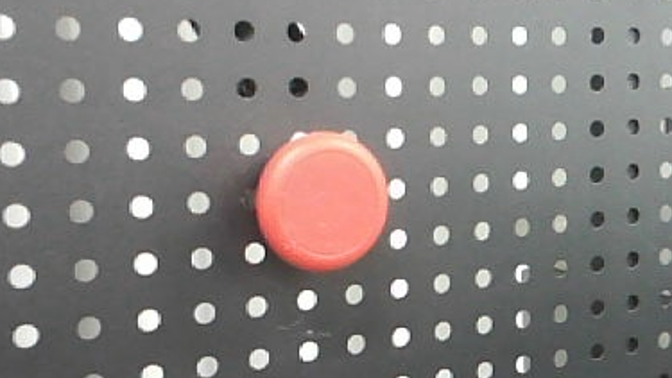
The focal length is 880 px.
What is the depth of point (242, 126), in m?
0.256
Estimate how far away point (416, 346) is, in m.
0.291
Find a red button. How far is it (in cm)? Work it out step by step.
Position in the image: (323, 199)
Edges: (322, 131), (322, 271)
Span in pixels = 271 - 131 = 140 px
True span ≈ 4.0 cm
Distance = focal length × true span / span in pixels = 880 × 4.0 / 140 = 25.1 cm
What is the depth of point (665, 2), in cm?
31.7
